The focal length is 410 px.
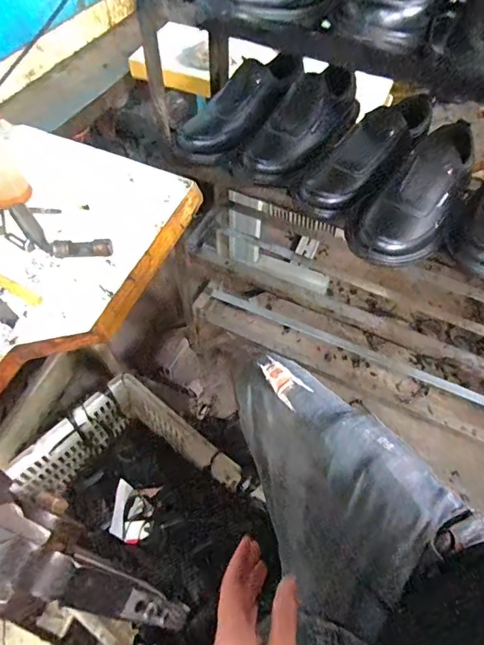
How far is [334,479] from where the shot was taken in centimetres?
54.6

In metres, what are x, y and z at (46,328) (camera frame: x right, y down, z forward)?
(-0.241, 0.007, 0.510)

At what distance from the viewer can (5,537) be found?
15.6 centimetres

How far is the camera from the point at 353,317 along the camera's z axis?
0.81m

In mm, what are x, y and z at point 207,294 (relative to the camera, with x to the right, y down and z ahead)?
(-96, -78, 1138)

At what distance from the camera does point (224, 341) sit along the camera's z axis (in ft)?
4.13

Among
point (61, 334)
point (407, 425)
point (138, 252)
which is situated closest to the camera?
point (61, 334)

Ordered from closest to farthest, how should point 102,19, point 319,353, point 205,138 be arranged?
point 205,138 → point 102,19 → point 319,353

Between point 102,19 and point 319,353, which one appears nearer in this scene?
point 102,19

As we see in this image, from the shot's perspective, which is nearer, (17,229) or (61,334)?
(61,334)

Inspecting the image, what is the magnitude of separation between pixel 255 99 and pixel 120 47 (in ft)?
1.71

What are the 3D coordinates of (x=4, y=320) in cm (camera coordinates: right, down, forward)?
(-29.1, -0.2, 50.7)

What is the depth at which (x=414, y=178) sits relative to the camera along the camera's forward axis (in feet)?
1.82

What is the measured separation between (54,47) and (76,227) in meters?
0.62

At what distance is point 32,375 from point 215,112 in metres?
0.80

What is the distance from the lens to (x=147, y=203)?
2.031 feet

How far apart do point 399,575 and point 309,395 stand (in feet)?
0.83

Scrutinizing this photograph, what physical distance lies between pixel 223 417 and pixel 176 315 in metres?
0.34

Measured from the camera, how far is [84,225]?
596 mm

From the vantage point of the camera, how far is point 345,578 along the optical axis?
0.49 metres

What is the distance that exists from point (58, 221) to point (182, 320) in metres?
0.64

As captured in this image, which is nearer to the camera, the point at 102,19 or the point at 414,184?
the point at 414,184

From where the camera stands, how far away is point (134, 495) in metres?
0.98
